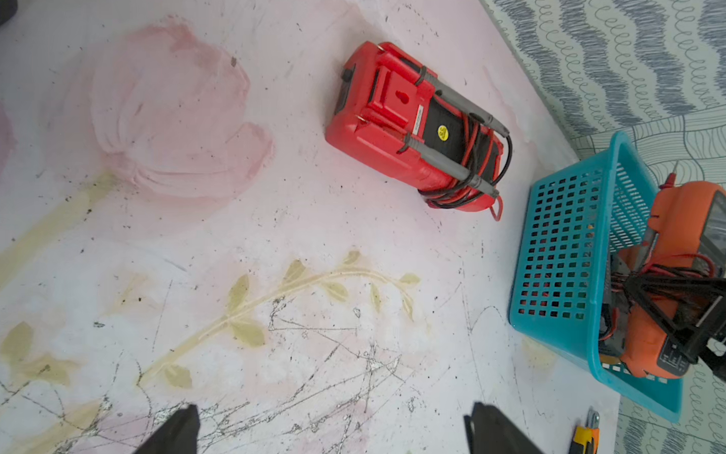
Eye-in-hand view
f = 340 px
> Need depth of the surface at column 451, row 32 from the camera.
0.404 m
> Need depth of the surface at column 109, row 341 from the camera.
0.184 m
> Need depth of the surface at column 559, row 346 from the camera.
0.385 m
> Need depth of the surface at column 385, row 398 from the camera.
0.315 m
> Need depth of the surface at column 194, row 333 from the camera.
0.213 m
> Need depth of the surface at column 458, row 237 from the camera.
0.395 m
